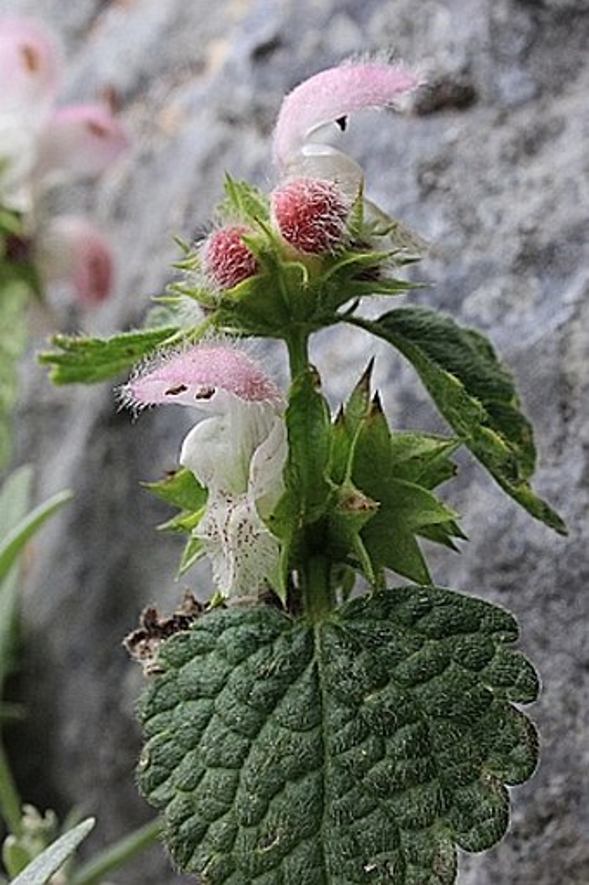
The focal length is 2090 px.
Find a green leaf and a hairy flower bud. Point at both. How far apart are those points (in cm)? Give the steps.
Green leaf: pixel (470, 397), depth: about 19.5 cm
Hairy flower bud: pixel (310, 213), depth: about 18.5 cm
Gap across the image: about 2.2 cm
Depth gap = 19.5 - 18.5 = 1.0 cm
Total distance = sqrt(gap across the image^2 + depth gap^2) = sqrt(2.2^2 + 1.0^2) = 2.4 cm
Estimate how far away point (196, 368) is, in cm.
18.2
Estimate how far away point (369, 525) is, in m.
0.19
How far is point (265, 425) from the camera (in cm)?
18.9
